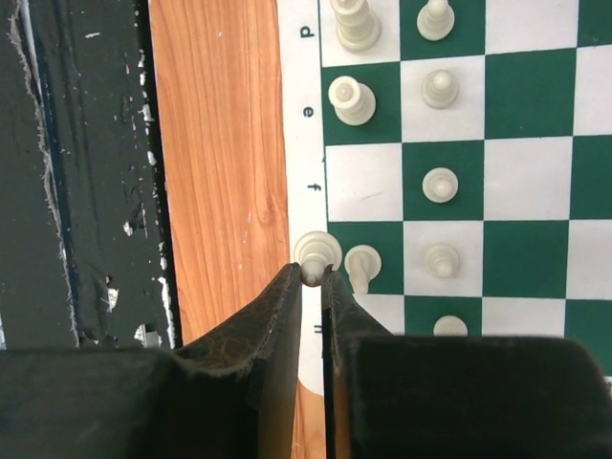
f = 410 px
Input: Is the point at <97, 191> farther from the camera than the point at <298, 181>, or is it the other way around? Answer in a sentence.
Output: It's the point at <97, 191>.
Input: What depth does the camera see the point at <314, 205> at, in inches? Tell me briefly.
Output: 8 inches, roughly.
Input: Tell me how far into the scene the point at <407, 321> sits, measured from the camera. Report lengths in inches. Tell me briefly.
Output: Close to 8 inches.
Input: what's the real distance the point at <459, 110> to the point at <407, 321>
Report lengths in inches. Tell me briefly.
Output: Straight line: 4 inches.
